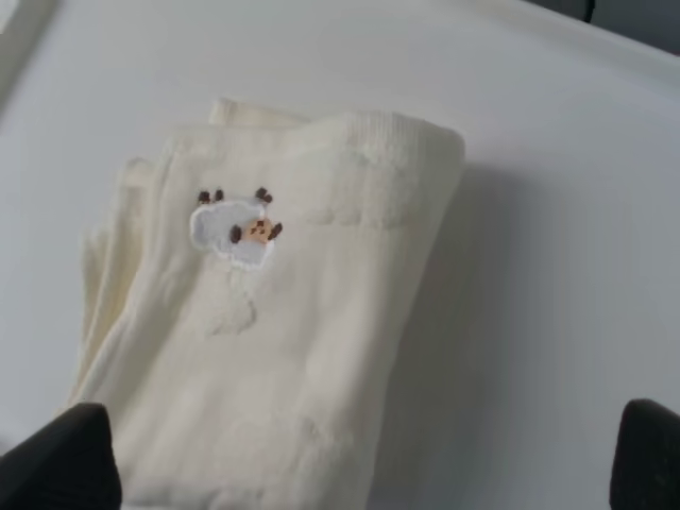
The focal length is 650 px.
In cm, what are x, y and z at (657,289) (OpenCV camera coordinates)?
(12.3, 1.2, 25.7)

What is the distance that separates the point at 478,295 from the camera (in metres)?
0.264

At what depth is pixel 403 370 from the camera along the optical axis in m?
0.266

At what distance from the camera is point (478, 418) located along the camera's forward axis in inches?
10.08

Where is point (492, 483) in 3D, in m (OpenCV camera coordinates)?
(0.057, 0.087, 0.252)

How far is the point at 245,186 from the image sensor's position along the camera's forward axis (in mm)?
233

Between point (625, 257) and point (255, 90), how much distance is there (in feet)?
0.568

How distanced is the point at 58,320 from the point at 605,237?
0.239 m

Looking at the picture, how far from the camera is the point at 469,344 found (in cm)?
26.1

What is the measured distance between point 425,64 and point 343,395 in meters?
0.163

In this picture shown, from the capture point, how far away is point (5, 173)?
0.309 meters

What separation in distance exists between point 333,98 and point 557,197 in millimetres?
105

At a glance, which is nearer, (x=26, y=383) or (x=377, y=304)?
(x=377, y=304)

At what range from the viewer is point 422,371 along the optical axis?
0.264 m

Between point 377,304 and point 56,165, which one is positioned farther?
point 56,165

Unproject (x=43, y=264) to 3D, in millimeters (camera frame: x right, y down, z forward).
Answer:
(-138, 3, 300)

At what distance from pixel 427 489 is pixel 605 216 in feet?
0.431

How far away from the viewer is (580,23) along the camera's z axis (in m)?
0.285

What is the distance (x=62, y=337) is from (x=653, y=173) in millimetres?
264

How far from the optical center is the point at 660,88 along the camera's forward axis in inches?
11.02

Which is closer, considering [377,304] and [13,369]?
[377,304]
